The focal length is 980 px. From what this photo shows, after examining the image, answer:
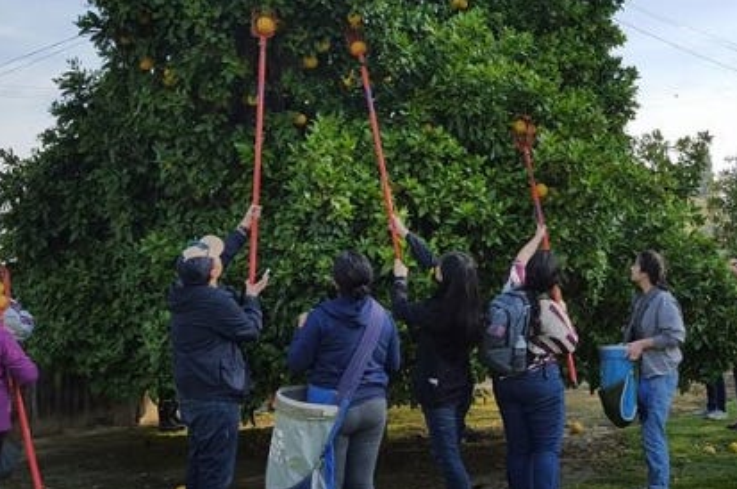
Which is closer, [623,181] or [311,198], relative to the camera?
[311,198]

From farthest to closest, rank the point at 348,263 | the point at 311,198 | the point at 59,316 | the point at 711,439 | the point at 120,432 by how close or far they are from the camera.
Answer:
1. the point at 120,432
2. the point at 711,439
3. the point at 59,316
4. the point at 311,198
5. the point at 348,263

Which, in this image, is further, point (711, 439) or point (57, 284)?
point (711, 439)

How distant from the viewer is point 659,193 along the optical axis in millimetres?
7997

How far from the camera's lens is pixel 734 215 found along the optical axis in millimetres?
18241

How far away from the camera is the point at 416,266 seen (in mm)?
6508

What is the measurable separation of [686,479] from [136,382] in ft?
13.7

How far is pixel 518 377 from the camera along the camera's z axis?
5790 mm

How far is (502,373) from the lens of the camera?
18.8 ft

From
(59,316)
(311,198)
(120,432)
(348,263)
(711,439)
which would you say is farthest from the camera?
(120,432)

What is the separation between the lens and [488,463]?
841 cm

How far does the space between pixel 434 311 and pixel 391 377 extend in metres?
1.35

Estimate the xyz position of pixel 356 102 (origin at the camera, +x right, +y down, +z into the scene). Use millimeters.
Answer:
(-94, -1067, 7353)

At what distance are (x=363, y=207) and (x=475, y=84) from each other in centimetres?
138

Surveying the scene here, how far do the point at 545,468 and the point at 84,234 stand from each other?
413 cm

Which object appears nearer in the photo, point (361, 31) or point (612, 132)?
point (361, 31)

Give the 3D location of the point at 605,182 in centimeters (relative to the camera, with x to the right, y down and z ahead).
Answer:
(175, -45, 719)

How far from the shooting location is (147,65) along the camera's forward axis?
710 centimetres

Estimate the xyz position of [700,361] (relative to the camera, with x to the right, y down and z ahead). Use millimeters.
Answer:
(2705, 952, 7931)

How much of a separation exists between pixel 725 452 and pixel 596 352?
1.82 meters

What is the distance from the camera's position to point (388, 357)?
5.43 meters

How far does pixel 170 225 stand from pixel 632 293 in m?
3.52

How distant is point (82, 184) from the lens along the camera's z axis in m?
7.86
